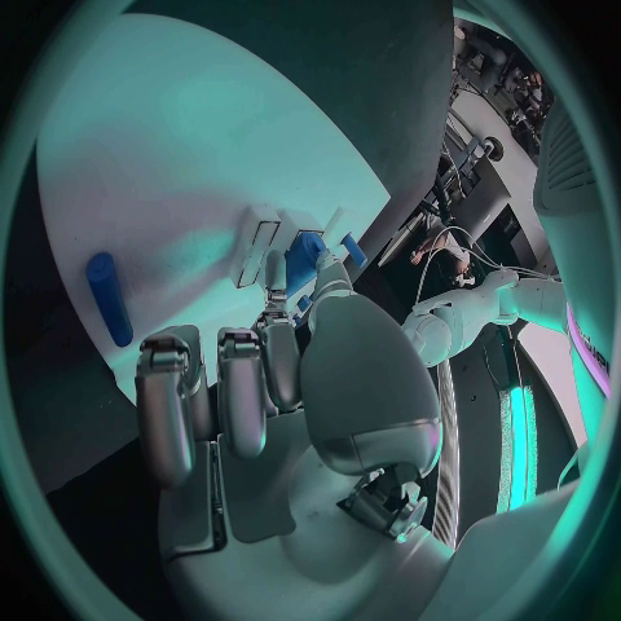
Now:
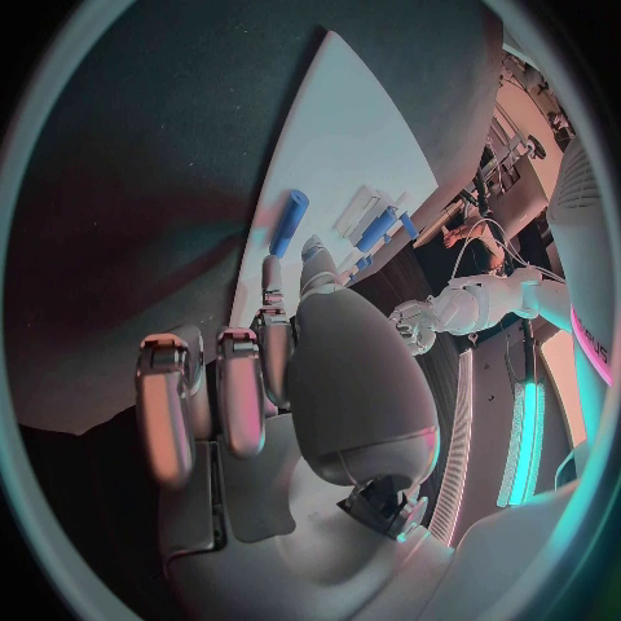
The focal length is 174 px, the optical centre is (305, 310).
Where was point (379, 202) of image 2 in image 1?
[283, 228]
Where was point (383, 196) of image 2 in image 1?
[296, 219]
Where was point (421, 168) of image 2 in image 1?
[357, 170]
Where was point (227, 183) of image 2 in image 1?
moved
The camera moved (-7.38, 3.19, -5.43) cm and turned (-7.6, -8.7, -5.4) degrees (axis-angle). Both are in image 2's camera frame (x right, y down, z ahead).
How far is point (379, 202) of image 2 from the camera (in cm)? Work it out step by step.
Match in image 1: (283, 228)
Lens distortion: too large to triangulate
Depth by eye ≈ 16.6 cm
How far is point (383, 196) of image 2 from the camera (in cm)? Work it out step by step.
Match in image 1: (296, 219)
Lens distortion: too large to triangulate
Depth by eye ≈ 17.1 cm
